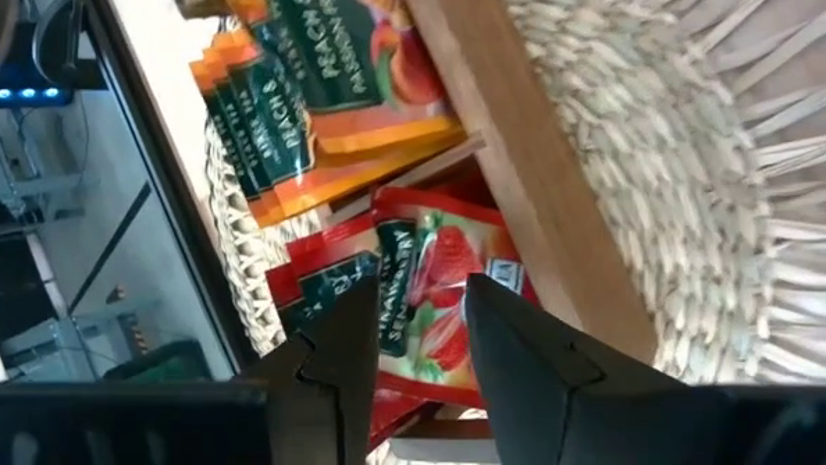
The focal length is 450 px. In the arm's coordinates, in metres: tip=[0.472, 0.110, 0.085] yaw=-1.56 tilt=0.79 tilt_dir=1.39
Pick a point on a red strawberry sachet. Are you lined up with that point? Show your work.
Red strawberry sachet: pixel (462, 247)
Spot straight below the gripper: (505, 263)
Error right in the image ≈ -0.011 m
Error up in the image ≈ 0.004 m
Image right, in the arm's axes = (cos(yaw), sin(yaw)) = (cos(-1.56), sin(-1.56)) = (0.011, -1.000)
Image up, in the arm's axes = (-sin(yaw), cos(yaw)) = (1.000, 0.011)
Move = error right · image right + error up · image up = -0.011 · (0.011, -1.000) + 0.004 · (1.000, 0.011) = (0.004, 0.011) m
New position = tip + move = (0.472, 0.110) + (0.004, 0.011) = (0.476, 0.121) m
Length of the move = √(0.004² + 0.011²) = 0.012 m
Lined up (within 0.02 m)? 0.012 < 0.02, so yes
